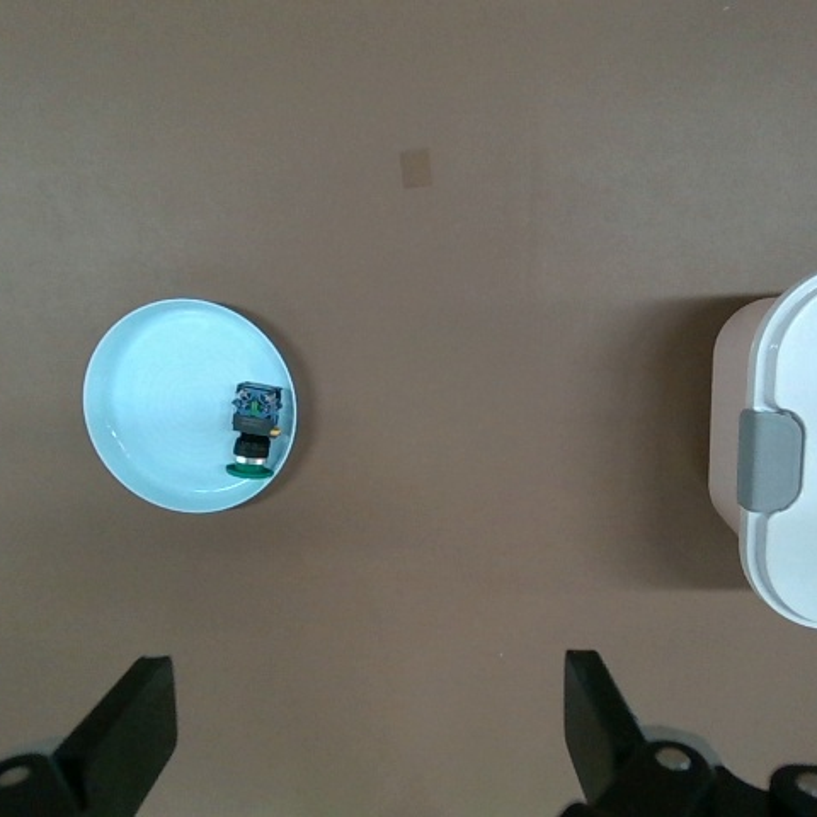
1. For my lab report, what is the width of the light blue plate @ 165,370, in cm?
19 cm.
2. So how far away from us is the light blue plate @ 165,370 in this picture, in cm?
57 cm.
